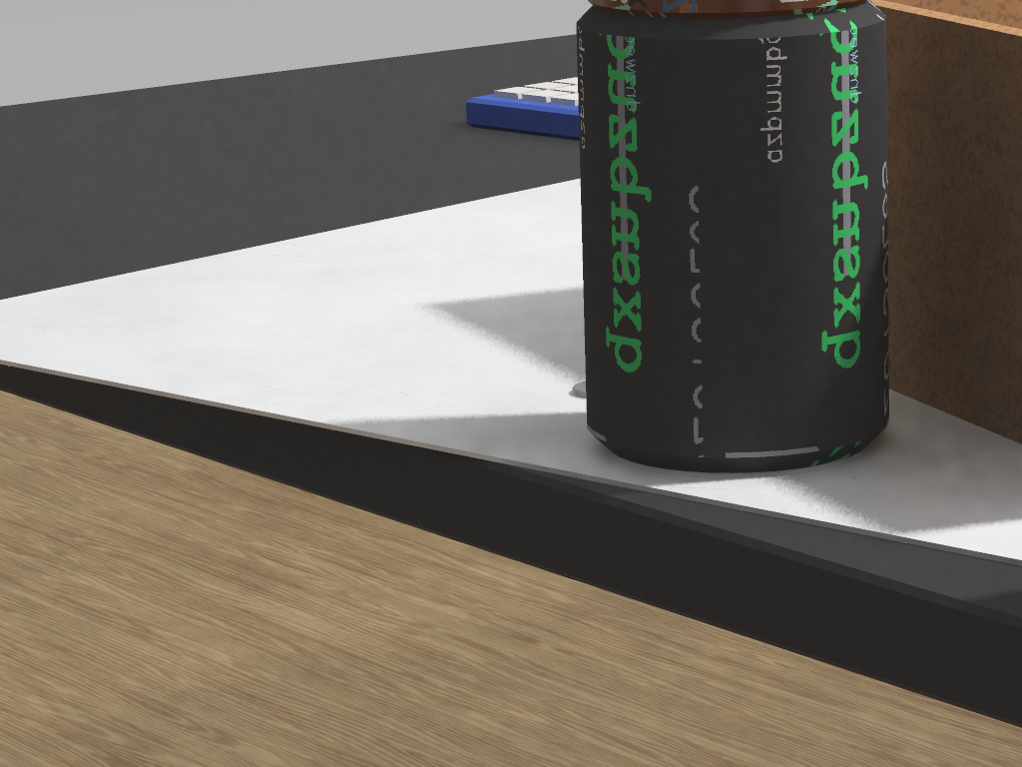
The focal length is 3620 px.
Q: Let me know the depth of the spot at pixel <284, 502>. Use cm.
A: Approx. 373.8 cm.
Q: Is the spot at pixel <637, 754> or is the spot at pixel <205, 591> the farther one from the camera?
A: The spot at pixel <205, 591>.
Q: The spot at pixel <205, 591> to the spot at pixel <789, 339>, how far? Use cm.
A: Approx. 243.2 cm.
Q: Give me the range from the camera to the spot at pixel <962, 54>. Use cm.
A: Approx. 106.8 cm.
Q: Estimate depth: the spot at pixel <789, 339>. Use cm.
A: Approx. 102.4 cm.
Q: how far is it the spot at pixel <859, 62> to the spot at pixel <962, 54>
Use cm.
A: Approx. 5.8 cm.
Q: Report the point-to-point distance between the spot at pixel <637, 754> and the spot at pixel <637, 505>. Use cm.
A: Approx. 191.9 cm.
